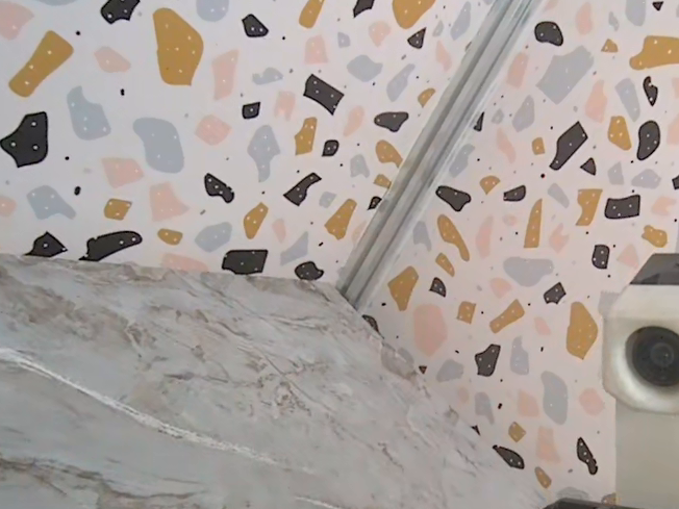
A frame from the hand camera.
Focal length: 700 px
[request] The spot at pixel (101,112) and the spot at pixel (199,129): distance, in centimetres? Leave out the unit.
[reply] 8.2
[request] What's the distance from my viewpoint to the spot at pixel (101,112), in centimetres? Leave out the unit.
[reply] 66.6
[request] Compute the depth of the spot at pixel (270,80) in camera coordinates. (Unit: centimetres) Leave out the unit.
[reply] 73.8
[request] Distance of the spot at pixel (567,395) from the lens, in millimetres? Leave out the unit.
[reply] 792
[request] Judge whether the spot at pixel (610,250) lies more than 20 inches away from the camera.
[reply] Yes
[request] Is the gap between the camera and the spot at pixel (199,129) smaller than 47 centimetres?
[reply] No
